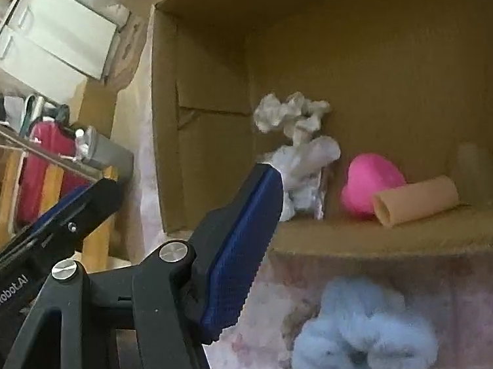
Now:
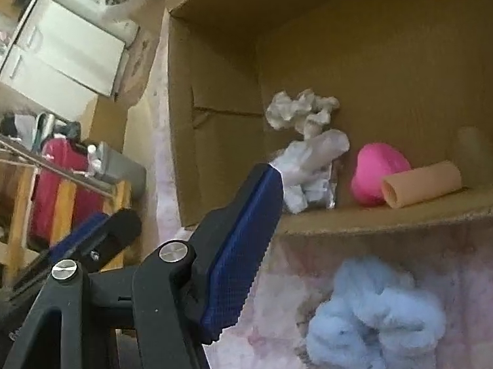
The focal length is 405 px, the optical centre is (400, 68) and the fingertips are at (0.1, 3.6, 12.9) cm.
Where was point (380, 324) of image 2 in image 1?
[369, 348]
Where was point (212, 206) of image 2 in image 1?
[209, 206]
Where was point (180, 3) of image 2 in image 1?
out of view
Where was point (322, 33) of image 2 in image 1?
[316, 32]
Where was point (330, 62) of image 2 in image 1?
[328, 62]
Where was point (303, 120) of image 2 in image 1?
[292, 125]
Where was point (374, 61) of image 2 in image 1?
[371, 65]
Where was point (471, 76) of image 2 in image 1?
[474, 87]
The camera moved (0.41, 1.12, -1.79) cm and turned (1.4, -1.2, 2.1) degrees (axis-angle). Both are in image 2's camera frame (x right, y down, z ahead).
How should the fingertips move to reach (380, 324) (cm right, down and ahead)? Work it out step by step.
Same point in image 1: (369, 348)
Lens distortion: too large to triangulate
Depth by eye ≈ 18.3 cm
Right of the camera ≈ -1.1 cm
Down from the camera ≈ 13.6 cm
From the fingertips = (right, down, depth) - fingertips = (-1.1, 13.6, 18.3) - (0.1, 3.6, 12.9) = (-1.2, 10.0, 5.4) cm
Would the fingertips close on that exact spot? no
